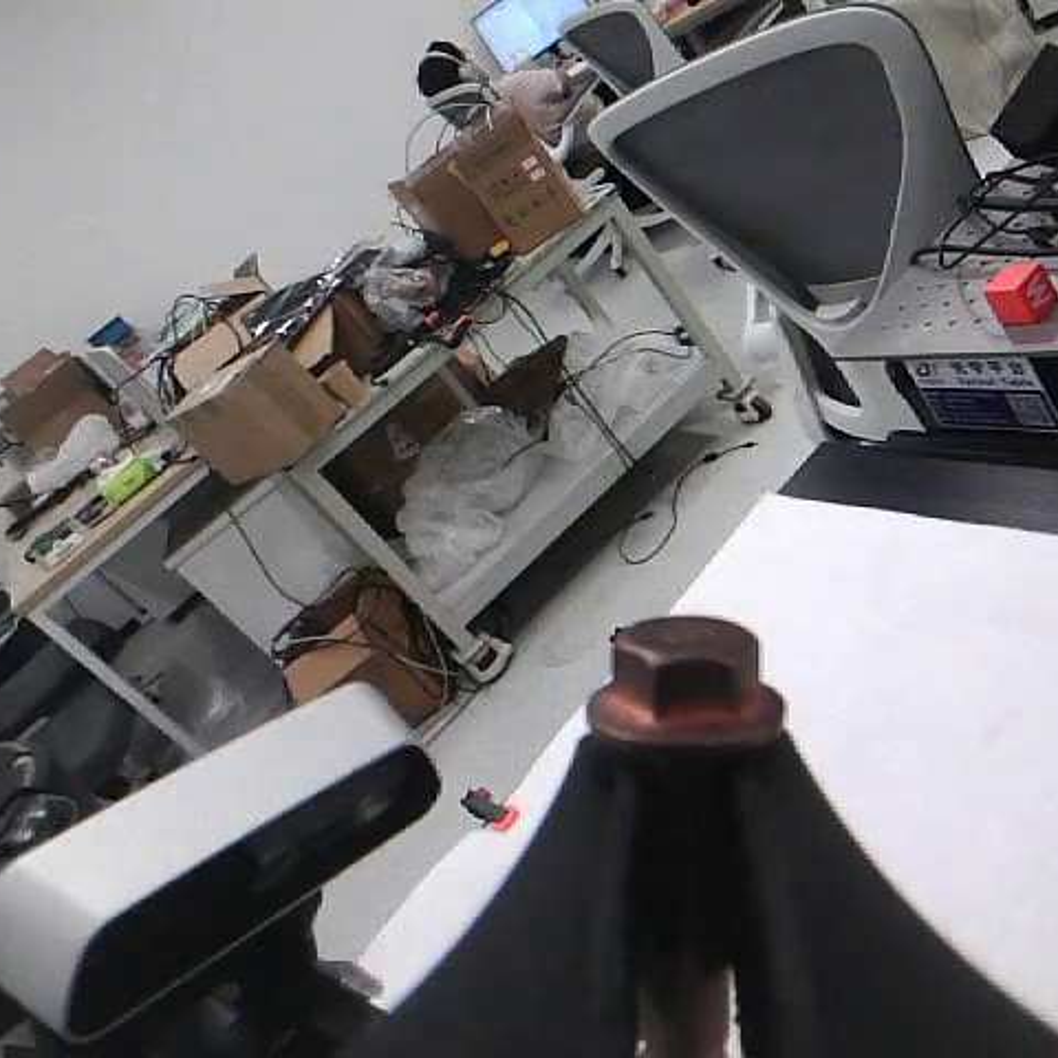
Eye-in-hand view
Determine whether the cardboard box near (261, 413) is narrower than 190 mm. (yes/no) No.
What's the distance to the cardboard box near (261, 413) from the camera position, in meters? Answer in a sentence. The depth of the cardboard box near (261, 413) is 1.933 m.
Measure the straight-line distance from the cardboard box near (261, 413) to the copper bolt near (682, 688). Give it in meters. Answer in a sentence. The Euclidean distance from the cardboard box near (261, 413) to the copper bolt near (682, 688) measures 1.986 m.
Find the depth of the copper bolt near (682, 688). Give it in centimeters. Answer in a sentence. The copper bolt near (682, 688) lies at roughly 9.8 cm from the camera.
